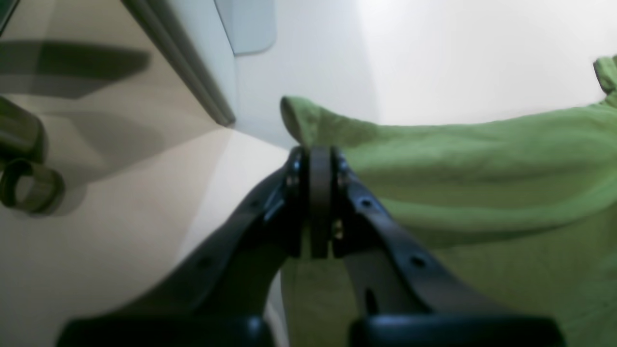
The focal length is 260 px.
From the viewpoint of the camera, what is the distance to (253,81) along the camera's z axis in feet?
1.107

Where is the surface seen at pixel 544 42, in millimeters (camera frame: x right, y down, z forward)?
(289, -168, 323)

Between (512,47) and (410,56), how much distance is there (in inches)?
5.00

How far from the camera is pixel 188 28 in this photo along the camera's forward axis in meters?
0.195

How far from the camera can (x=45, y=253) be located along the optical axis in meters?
0.293

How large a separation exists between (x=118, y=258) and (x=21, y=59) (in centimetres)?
35.1

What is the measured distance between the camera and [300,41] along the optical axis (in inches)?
13.74

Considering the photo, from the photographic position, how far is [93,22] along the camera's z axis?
0.382 metres

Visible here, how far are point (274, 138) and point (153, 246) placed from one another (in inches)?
7.14

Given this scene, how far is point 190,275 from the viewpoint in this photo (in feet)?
0.193

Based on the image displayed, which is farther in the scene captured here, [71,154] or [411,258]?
[71,154]

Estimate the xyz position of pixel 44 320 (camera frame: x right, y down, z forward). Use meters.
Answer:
(-0.289, 0.154, 0.273)

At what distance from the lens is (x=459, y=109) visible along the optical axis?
0.308 meters

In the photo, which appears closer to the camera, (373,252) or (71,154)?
(373,252)

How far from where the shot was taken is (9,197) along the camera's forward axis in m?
0.287

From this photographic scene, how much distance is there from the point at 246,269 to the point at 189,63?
0.203 m
